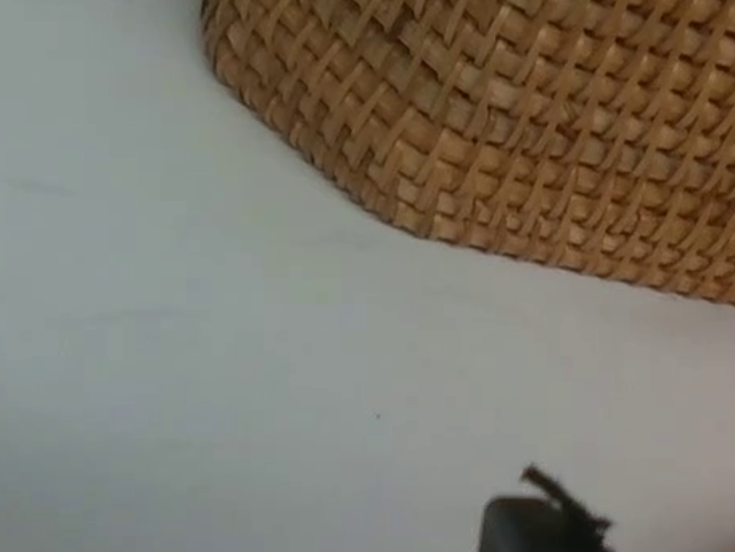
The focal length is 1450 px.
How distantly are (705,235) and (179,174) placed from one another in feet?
0.372

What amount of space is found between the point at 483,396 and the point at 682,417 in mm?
46

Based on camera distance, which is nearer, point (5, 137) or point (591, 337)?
point (5, 137)

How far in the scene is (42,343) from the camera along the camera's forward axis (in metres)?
0.256

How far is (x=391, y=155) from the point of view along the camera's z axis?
0.303 meters

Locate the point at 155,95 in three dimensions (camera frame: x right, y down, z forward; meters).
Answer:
(-0.046, -0.040, 0.316)

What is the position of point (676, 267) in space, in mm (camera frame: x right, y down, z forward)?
(66, -2, 332)

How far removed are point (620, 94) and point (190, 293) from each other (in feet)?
0.301

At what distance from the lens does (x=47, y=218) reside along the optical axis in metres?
0.277

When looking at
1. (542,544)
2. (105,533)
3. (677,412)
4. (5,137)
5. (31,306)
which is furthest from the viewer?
(677,412)

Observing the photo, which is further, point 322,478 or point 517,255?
point 517,255

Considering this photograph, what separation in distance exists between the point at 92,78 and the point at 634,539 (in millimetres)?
145

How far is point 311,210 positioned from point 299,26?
1.53 inches

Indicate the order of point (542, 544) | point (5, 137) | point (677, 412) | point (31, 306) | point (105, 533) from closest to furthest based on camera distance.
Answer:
point (542, 544)
point (105, 533)
point (31, 306)
point (5, 137)
point (677, 412)

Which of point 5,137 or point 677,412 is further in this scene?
point 677,412

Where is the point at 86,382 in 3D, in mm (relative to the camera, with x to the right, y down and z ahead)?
(-50, 19, 255)

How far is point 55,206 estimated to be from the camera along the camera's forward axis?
0.281 m

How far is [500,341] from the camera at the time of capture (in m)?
0.307

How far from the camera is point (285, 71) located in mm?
312

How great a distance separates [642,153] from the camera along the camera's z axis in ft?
1.000

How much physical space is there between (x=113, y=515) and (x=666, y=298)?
0.151m

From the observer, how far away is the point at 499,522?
11.3 centimetres

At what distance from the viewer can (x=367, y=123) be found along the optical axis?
30.3 cm
